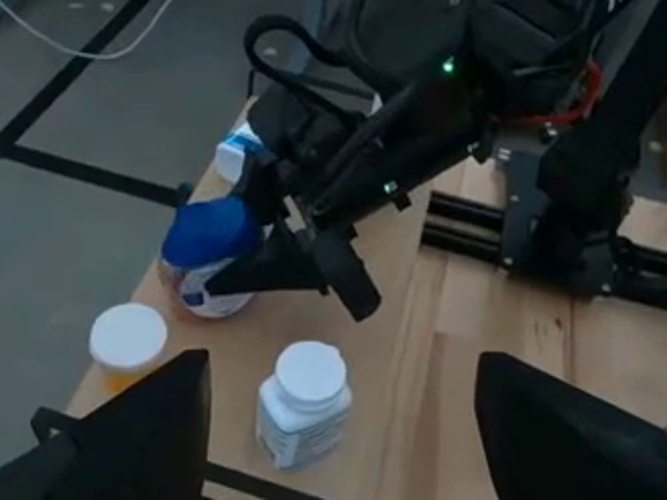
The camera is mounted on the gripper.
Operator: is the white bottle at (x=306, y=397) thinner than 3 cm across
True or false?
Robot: false
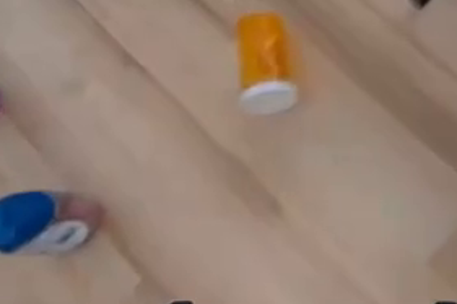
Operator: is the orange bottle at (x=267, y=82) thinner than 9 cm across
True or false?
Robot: true
